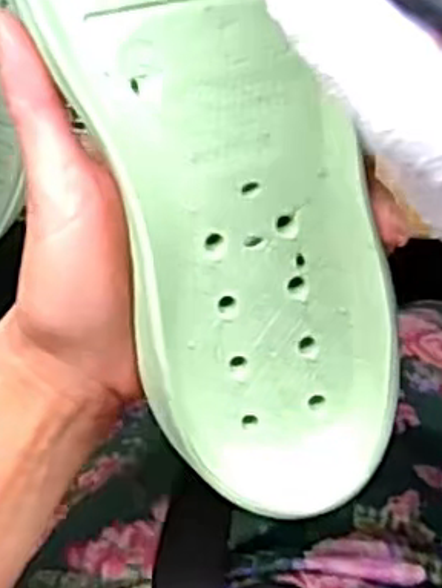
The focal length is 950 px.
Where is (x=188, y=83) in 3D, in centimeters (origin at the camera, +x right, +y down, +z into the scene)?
(-1.0, -6.3, 27.9)

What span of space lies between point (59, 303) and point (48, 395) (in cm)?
3.8

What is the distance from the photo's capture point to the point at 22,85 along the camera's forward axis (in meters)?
0.27

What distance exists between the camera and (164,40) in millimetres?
275

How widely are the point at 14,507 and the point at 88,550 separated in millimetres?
77

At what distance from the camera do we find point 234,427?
0.31m

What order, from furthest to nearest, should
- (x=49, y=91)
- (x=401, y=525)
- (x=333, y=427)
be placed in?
(x=401, y=525)
(x=333, y=427)
(x=49, y=91)

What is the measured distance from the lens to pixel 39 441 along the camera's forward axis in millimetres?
319

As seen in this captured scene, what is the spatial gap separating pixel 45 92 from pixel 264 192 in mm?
74

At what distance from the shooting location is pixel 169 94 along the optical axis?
0.911ft

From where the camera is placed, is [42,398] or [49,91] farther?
[42,398]

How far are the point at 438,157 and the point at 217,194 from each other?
3.62 inches

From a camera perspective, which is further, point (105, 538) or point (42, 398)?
point (105, 538)

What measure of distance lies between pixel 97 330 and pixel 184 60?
0.289 ft

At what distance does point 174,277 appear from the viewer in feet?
0.95

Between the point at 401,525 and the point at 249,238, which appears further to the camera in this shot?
the point at 401,525

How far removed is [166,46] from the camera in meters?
0.28

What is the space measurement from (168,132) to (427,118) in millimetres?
95

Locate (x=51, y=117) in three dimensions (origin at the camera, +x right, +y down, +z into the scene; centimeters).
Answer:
(-5.0, -5.2, 27.3)

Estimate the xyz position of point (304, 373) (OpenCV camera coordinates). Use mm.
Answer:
(26, 24, 311)

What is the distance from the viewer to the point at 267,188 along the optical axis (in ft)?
0.96

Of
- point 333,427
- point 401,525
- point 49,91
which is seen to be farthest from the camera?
point 401,525

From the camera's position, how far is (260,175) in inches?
11.41
